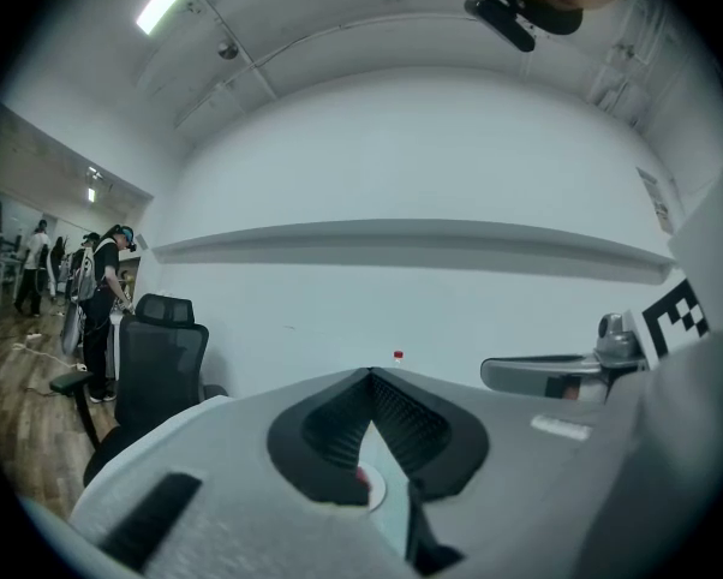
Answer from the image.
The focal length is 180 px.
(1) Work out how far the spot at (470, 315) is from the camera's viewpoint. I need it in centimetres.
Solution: 70.3 cm.
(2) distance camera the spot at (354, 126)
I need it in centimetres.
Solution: 83.4 cm.
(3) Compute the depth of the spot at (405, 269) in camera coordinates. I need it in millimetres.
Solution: 802 mm.
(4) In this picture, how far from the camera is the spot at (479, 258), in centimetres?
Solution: 72.4 cm.
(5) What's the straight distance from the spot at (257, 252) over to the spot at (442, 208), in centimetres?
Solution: 105.6 cm.
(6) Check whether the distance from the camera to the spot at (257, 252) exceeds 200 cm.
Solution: No.
